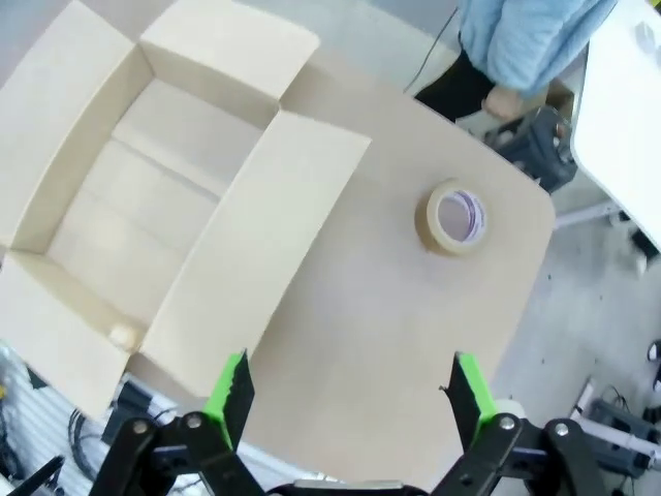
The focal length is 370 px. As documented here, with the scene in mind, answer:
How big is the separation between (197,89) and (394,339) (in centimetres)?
47.4

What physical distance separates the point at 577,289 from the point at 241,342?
1.82 m

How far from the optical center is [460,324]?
1.771 ft

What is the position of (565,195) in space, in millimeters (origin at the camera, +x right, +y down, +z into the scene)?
(1203, -315, 1616)

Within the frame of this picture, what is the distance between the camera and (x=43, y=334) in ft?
1.20

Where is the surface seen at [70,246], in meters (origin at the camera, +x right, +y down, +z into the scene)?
(-0.402, -0.016, 0.469)

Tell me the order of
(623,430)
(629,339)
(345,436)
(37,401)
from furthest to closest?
(629,339) > (623,430) > (37,401) > (345,436)

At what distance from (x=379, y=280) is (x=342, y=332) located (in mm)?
92

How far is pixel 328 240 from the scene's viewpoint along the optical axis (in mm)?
526

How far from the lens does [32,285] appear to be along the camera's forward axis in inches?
14.28

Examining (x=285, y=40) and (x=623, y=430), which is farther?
(x=623, y=430)

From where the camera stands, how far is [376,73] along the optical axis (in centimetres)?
151.2

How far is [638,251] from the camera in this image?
5.440 feet

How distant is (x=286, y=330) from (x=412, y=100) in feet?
1.36

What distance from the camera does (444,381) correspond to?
52.9cm

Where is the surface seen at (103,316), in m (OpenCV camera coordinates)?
(-0.303, 0.079, 0.421)

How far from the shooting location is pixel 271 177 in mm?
411

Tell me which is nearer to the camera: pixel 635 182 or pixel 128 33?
pixel 128 33

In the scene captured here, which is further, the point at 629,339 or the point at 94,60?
the point at 629,339

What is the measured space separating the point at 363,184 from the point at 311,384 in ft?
0.99

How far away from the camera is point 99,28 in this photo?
36.8cm

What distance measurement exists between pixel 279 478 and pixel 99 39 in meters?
0.80

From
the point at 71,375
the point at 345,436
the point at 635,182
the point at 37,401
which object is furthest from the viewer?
the point at 635,182
